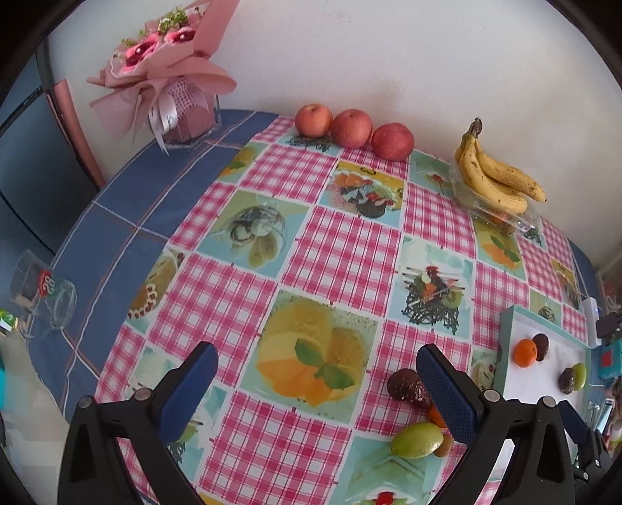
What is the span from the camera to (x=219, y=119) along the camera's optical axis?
399 mm

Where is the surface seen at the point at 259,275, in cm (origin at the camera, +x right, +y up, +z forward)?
(-6.2, -0.2, 25.9)

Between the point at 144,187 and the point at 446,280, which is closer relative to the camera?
the point at 446,280

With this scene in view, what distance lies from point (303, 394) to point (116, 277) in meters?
0.28

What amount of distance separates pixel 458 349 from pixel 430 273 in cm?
10.1

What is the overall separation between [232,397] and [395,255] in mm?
242

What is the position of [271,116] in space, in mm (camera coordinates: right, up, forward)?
(-95, 345, 435)

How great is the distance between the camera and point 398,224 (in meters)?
0.30

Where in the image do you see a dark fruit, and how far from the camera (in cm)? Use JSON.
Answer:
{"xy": [406, 385], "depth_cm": 18.7}

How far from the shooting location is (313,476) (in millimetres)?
163

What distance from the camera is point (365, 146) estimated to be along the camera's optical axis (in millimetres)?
400

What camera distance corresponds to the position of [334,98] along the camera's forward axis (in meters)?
0.38

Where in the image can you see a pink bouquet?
(163, 78)

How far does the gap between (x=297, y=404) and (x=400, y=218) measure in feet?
0.86

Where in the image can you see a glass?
(43, 295)

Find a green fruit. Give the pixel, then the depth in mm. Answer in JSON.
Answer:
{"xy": [417, 440], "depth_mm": 158}

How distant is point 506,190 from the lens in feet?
0.96

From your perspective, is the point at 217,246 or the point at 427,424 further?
the point at 217,246

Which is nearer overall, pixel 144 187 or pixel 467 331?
pixel 467 331

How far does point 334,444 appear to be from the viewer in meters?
0.18

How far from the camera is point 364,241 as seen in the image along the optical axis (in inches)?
11.35
